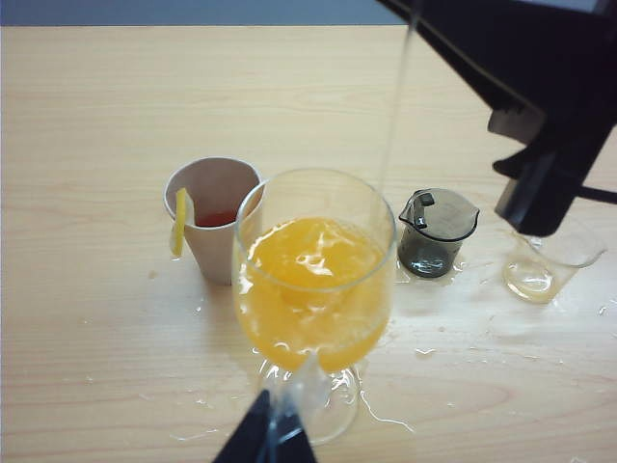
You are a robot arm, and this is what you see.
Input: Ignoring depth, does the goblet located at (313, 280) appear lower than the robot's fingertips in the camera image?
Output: no
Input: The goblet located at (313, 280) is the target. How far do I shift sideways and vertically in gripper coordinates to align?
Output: 7 mm right / 35 mm down
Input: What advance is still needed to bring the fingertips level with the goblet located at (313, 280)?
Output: 97 mm
